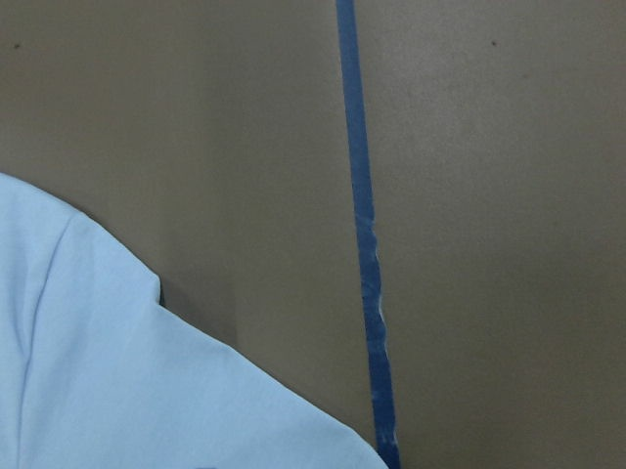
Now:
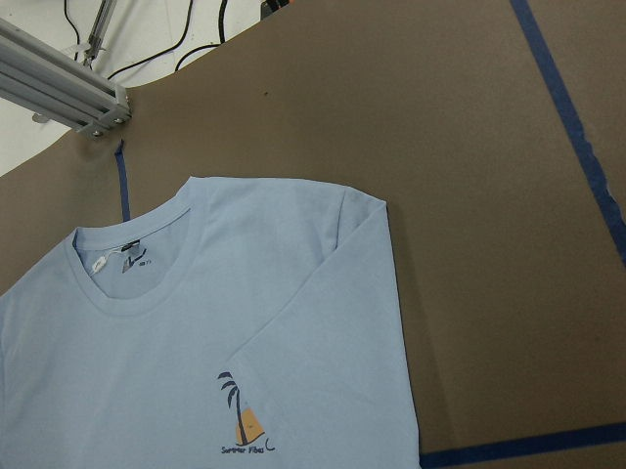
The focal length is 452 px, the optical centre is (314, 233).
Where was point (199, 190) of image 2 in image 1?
out of view
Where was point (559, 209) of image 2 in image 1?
[321, 313]
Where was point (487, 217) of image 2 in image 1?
[238, 301]
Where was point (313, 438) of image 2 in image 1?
out of view
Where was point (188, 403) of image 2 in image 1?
out of view
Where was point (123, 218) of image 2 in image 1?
out of view
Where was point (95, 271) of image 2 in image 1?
out of view
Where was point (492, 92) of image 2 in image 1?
[287, 136]
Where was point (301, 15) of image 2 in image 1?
out of view
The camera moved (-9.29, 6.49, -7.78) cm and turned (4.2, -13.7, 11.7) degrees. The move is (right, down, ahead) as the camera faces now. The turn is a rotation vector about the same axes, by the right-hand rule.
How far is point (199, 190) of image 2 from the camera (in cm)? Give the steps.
In image 1: out of view, so can't triangulate
Depth ≈ 43.1 cm
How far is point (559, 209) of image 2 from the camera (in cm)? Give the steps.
In image 1: (321, 313)
Lens distortion: small
Corrected for the turn = (321, 313) rotated by (-4.2, 13.7, -11.7) degrees = (453, 337)
Shift in y = 337 - 209 = 128 px
Pixels from centre = 337 - 233 = 104 px
Depth = (focal length × move down - pixels from centre × move ahead) / shift = (452 × 6.49 - 104 × (-7.78)) / 128 = (2933.48 - (-809.12)) / 128 = 3742.6 / 128 = 29.2 cm
